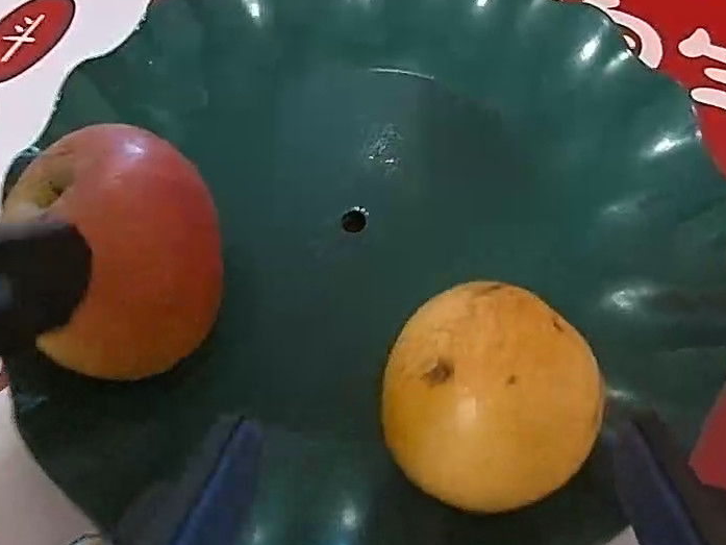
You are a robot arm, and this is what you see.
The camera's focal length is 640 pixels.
Q: Once the photo is flipped left to right, which side of the frame holds the apple, right or left? Answer in JSON.
A: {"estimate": "right"}
Q: Would pushing the apple to the left, as seen from the camera, move it toward the orange @ [490, 384]? Answer in JSON.
A: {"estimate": "no"}
Q: To push the dark green scalloped plate @ [484, 120] off the nearer of the photo's left and right edges, which side of it do I poke, left or right? Answer in JSON.
A: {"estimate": "left"}
Q: If a printer prints this photo starting from its bottom edge, which of the orange @ [490, 384] or the apple gets printed first? Answer in JSON.
A: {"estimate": "the orange"}
Q: If the items were listed from top to bottom as they appear in the image, would the orange @ [490, 384] come before the apple? Answer in JSON.
A: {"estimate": "no"}
